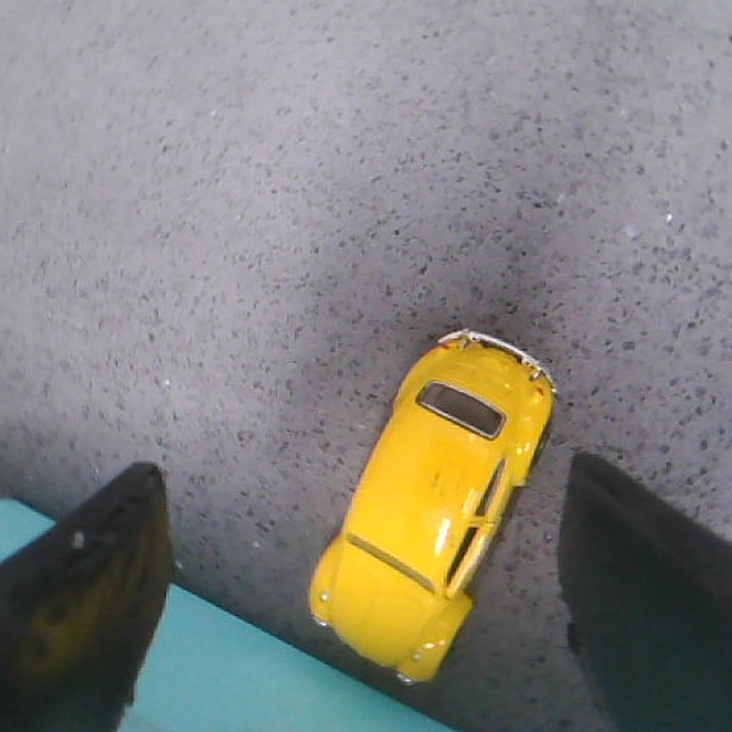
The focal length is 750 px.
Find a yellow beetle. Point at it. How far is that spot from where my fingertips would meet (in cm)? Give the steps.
Where the fingertips would meet: pixel (355, 549), depth ~ 11.6 cm
Yellow beetle: pixel (459, 441), depth ~ 21.3 cm
Ahead = object depth - fingertip depth = 21.3 - 11.6 = 9.7 cm
Right of the fingertips ~ 2.9 cm
Down from the fingertips ~ -0.3 cm
Distance = sqrt(ahead**2 + right**2 + down**2) = sqrt(9.7**2 + 2.9**2 + (-0.3)**2) = 10.1 cm
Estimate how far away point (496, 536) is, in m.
0.241
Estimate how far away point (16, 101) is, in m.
0.330
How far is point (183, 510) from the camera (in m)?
0.278
